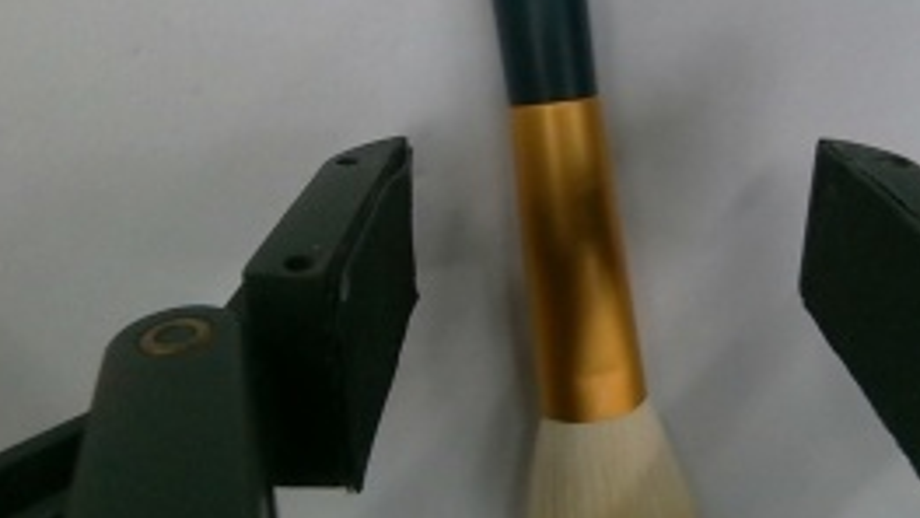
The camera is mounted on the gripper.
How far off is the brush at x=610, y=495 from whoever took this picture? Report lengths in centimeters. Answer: approximately 10.6 cm
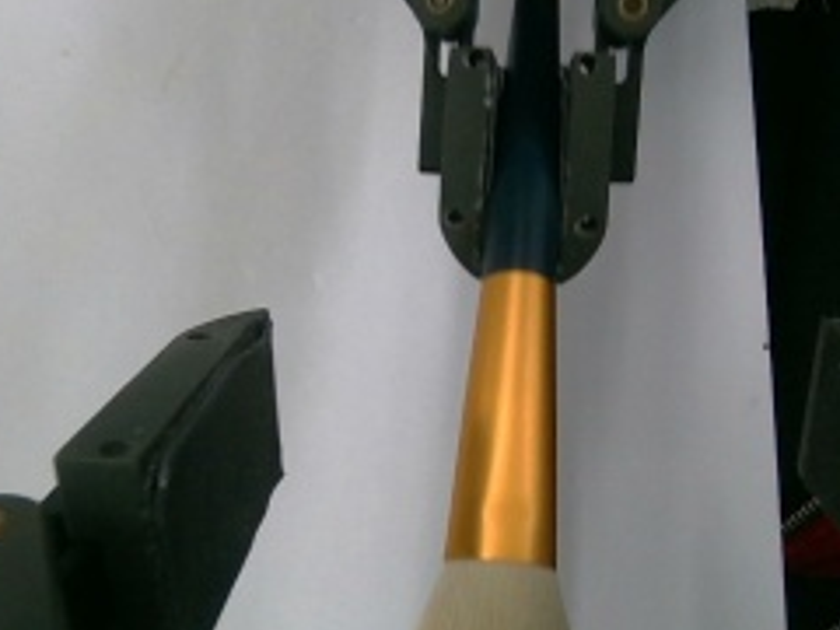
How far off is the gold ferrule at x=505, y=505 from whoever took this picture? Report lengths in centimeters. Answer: approximately 10.9 cm
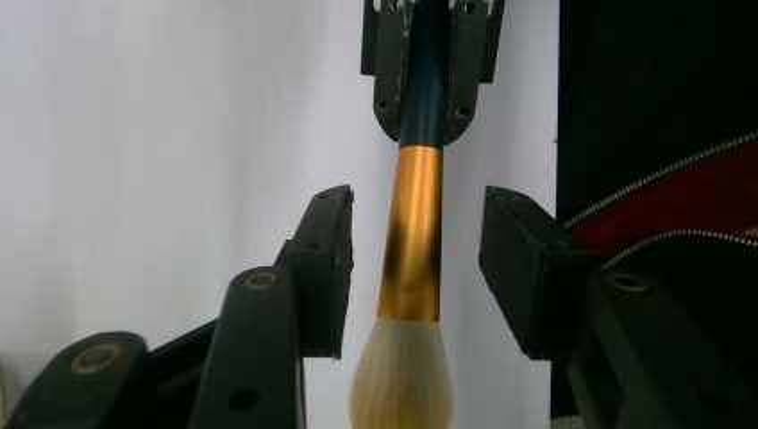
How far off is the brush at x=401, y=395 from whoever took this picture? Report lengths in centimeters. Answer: approximately 9.1 cm
